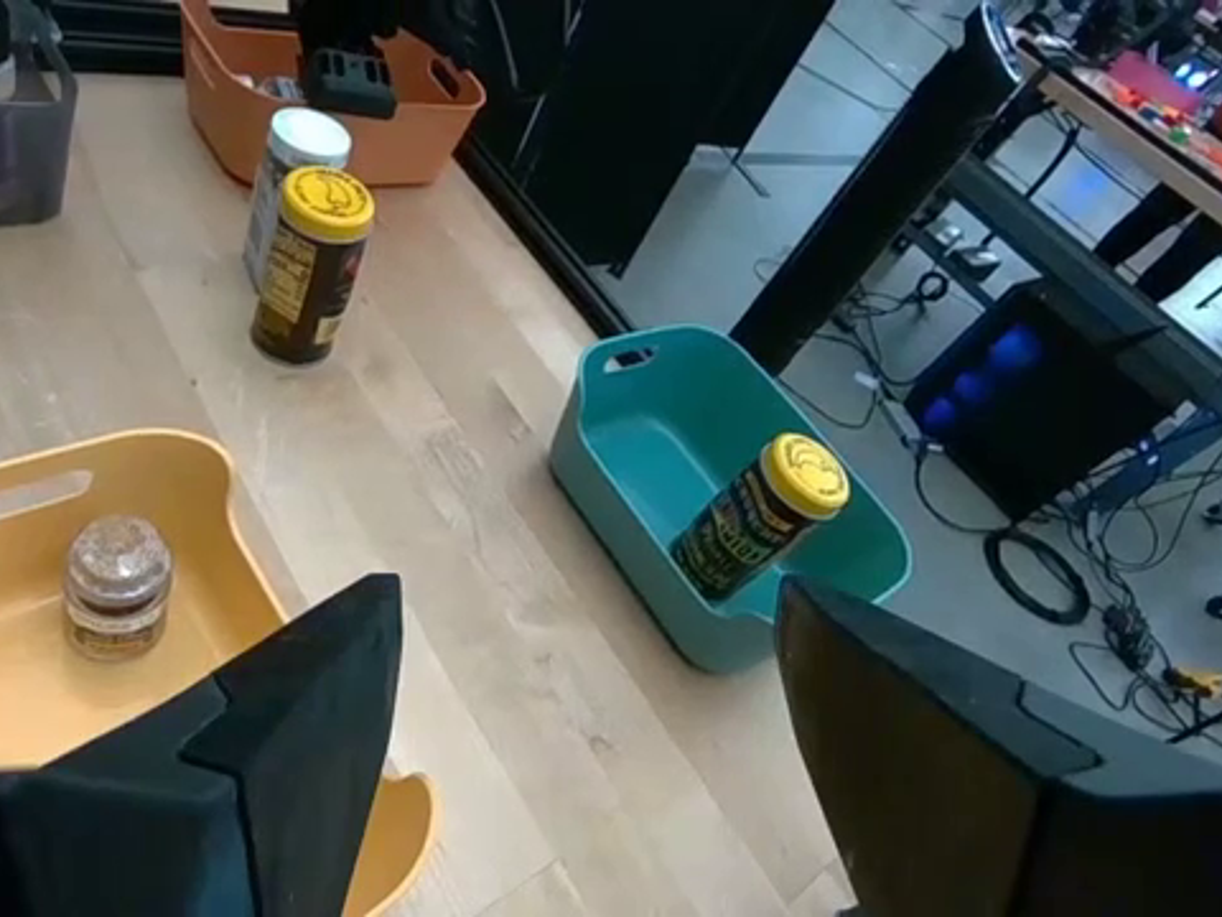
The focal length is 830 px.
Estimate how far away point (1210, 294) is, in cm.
258.6
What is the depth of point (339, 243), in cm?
42.9
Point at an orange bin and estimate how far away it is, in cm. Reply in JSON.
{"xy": [400, 143], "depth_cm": 60.4}
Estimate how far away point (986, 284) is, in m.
2.72
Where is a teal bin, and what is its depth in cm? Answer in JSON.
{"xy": [678, 408], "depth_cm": 56.4}
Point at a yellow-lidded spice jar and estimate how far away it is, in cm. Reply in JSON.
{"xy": [787, 495], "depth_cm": 42.5}
